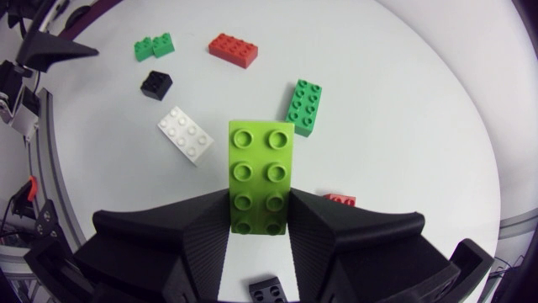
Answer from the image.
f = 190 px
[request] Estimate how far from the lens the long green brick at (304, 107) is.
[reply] 20.7cm
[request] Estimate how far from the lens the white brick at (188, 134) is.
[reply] 18.7cm
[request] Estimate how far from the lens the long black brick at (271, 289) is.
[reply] 14.5cm
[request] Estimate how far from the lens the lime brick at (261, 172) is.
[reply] 9.7cm
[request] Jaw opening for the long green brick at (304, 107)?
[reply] 3.1cm
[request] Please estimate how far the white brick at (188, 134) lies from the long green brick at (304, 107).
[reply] 12.8cm
